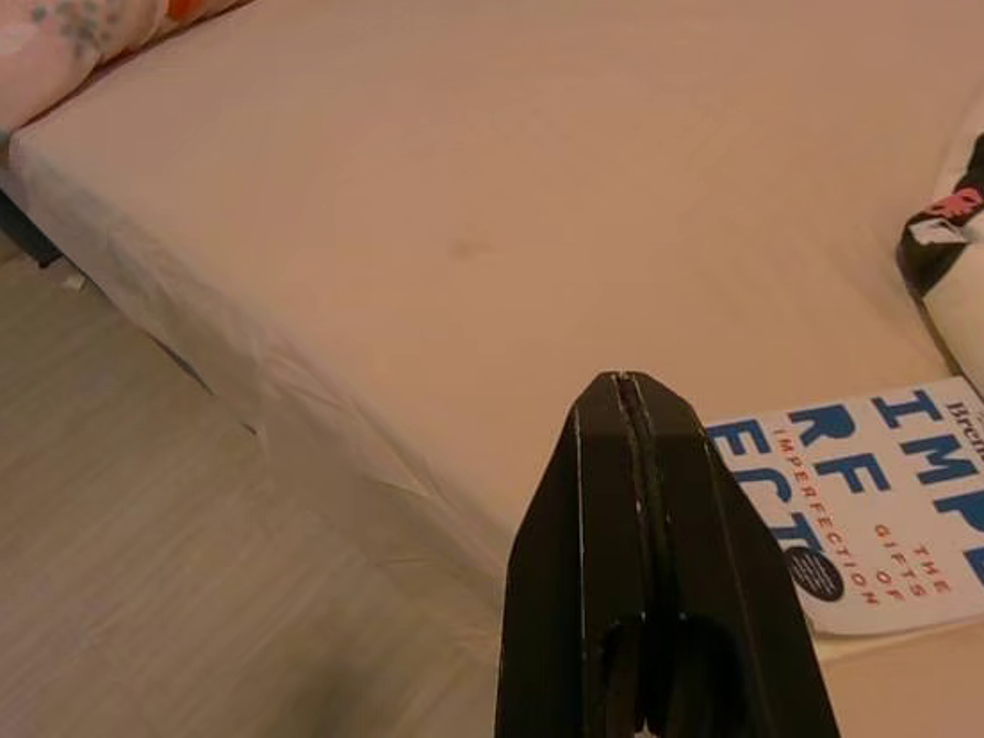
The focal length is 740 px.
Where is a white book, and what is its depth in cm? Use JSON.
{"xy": [922, 500], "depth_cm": 38.4}
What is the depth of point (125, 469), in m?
0.938
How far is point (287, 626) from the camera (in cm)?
81.7
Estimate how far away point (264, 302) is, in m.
0.525
